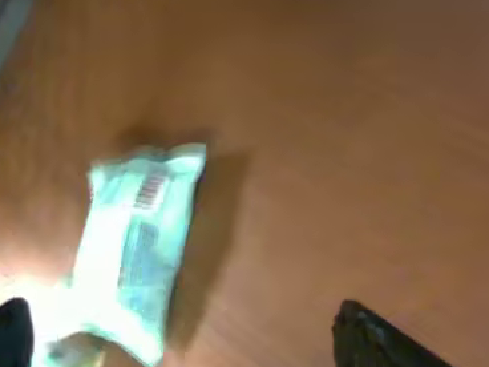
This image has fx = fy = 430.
**Do you have the barcode in sight?**
yes

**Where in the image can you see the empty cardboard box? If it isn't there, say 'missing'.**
missing

